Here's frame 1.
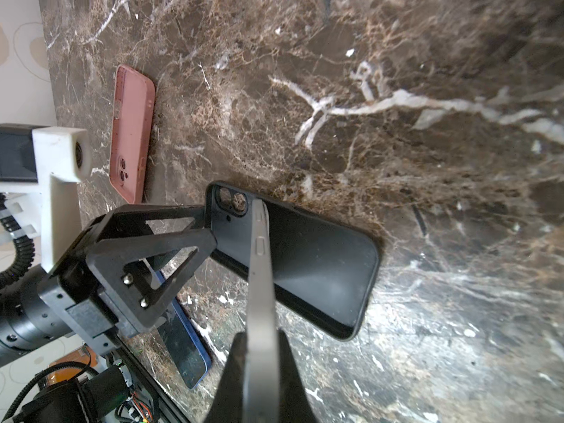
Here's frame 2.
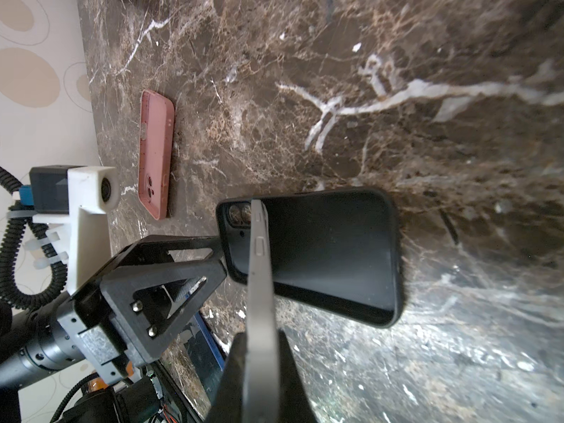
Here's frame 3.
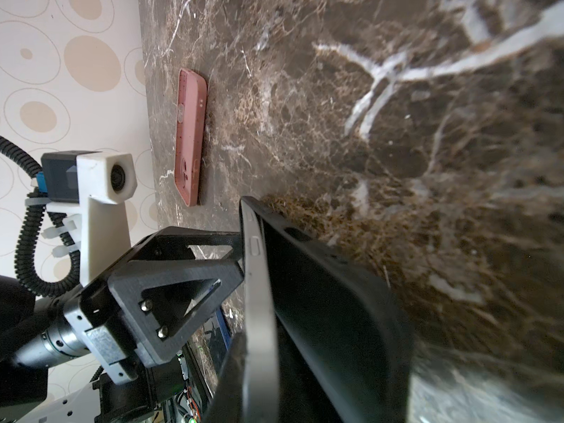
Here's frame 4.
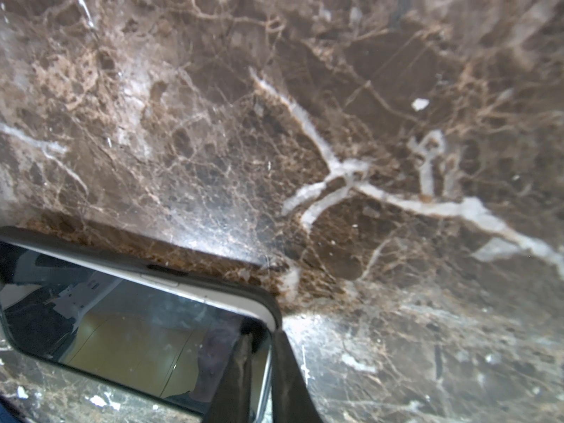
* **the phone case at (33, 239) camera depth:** 0.103m.
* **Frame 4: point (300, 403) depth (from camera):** 0.062m.
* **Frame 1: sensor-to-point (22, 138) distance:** 0.125m.
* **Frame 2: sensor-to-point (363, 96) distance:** 0.130m.
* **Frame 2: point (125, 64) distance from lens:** 0.332m.
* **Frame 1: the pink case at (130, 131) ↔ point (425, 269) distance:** 0.334m.
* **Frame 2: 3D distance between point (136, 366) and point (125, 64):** 0.376m.
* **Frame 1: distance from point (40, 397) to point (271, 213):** 0.451m.
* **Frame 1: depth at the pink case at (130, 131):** 0.285m.
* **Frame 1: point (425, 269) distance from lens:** 0.137m.
